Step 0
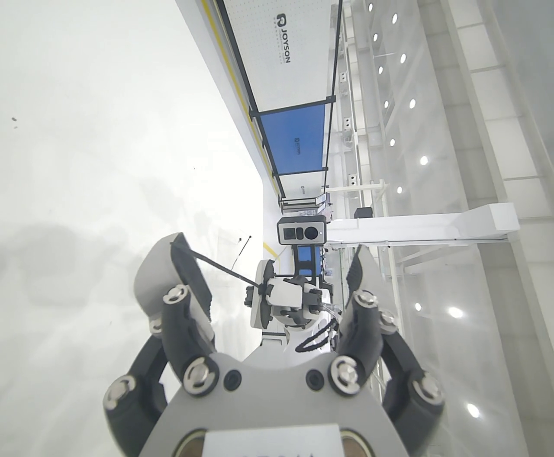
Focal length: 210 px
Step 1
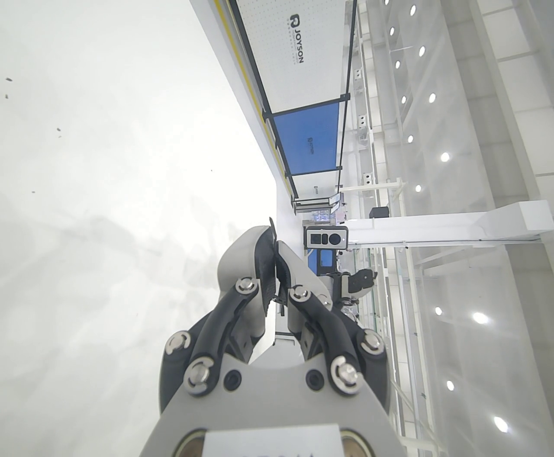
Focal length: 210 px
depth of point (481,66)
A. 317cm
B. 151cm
A. 317cm
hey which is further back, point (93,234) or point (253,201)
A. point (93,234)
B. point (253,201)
B. point (253,201)
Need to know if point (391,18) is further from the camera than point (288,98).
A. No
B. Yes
B. Yes
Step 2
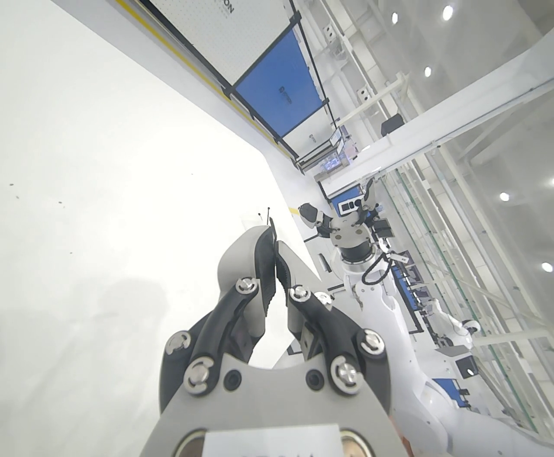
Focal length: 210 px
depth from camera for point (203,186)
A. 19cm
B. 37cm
B. 37cm
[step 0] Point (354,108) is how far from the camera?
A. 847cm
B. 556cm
B. 556cm
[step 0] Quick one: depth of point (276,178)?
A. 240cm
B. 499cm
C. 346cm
C. 346cm
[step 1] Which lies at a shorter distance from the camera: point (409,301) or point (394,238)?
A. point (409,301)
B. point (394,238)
B. point (394,238)
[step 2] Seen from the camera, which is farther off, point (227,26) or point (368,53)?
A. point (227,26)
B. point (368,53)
B. point (368,53)
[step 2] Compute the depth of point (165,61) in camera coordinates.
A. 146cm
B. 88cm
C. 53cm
A. 146cm
